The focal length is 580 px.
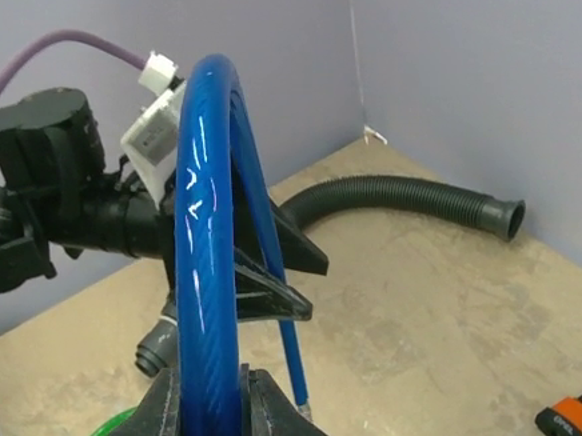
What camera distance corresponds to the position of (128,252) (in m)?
0.409

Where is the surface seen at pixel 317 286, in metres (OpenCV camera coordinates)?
(0.032, 0.091, 0.772)

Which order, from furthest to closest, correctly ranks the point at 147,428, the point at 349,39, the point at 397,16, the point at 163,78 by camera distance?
the point at 349,39, the point at 397,16, the point at 163,78, the point at 147,428

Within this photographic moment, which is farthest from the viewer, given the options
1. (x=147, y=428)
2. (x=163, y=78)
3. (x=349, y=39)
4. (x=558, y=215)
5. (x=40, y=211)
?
(x=349, y=39)

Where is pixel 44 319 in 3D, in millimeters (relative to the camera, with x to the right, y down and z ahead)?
(-365, 150, 817)

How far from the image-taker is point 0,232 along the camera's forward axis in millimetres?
383

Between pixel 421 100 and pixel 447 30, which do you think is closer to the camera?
pixel 447 30

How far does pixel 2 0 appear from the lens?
64.3 centimetres

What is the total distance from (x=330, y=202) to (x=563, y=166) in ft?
0.984

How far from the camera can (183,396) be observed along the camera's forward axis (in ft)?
0.344

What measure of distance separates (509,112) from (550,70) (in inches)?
3.34

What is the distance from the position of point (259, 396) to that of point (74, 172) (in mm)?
309

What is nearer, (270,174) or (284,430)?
(284,430)

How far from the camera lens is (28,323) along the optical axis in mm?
816

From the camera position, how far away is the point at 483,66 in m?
0.723

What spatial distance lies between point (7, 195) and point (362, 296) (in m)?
0.474

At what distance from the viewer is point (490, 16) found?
26.80 inches

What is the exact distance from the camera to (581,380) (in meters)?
0.614

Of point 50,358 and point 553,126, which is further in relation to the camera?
point 50,358

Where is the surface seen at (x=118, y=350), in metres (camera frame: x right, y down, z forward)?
(-0.233, 0.177, 0.749)

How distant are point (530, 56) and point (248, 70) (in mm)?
377

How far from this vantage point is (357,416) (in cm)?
62.3

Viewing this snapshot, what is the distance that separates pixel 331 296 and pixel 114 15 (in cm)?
44.9
